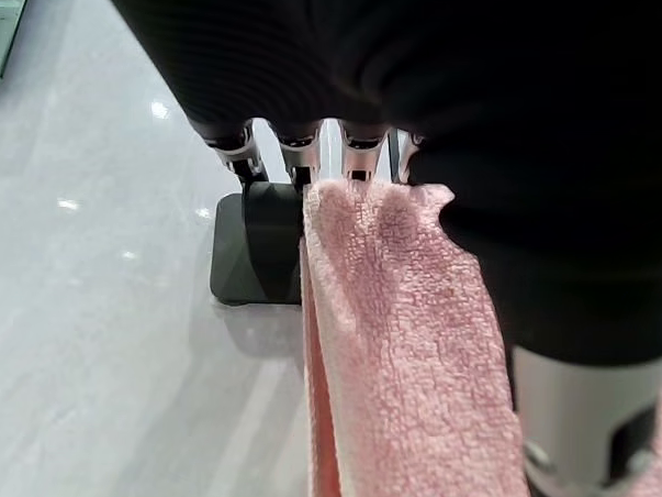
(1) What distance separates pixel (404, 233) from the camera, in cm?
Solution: 14.7 centimeters
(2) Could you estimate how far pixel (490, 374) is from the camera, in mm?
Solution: 123 millimeters
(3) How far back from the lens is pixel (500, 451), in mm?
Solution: 116 millimeters
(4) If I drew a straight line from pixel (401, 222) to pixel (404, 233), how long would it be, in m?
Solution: 0.005 meters
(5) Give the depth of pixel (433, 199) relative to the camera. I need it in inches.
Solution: 5.9 inches
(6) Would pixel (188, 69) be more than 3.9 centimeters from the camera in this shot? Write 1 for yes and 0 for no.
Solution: 1
